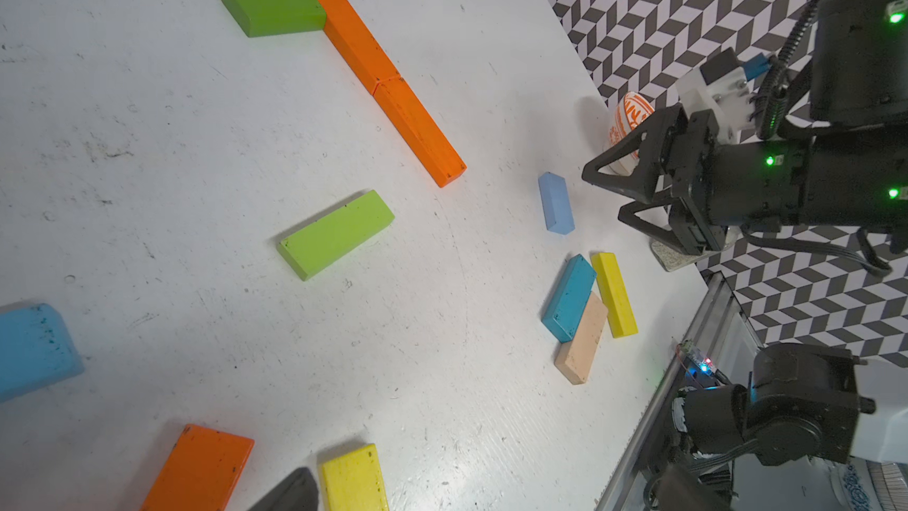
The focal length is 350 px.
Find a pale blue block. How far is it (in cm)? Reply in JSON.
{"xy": [560, 224], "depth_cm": 37.9}
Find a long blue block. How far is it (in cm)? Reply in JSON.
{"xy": [564, 312], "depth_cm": 32.9}
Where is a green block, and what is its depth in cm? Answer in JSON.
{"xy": [272, 7], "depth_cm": 25.3}
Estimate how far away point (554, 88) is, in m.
0.49
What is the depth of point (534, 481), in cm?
26.8
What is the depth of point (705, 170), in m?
0.27
